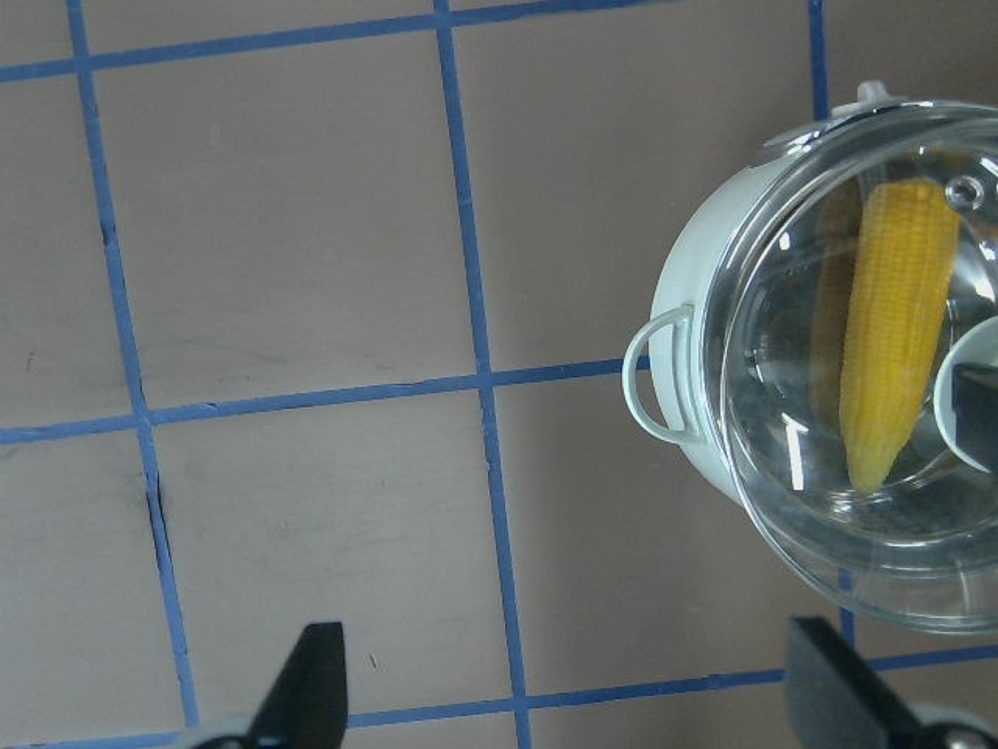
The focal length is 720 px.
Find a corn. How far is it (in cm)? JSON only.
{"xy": [909, 230], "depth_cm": 39.3}
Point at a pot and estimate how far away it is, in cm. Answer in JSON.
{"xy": [788, 308], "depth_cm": 44.9}
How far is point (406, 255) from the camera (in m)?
0.488
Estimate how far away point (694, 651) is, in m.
0.519
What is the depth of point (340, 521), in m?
0.510
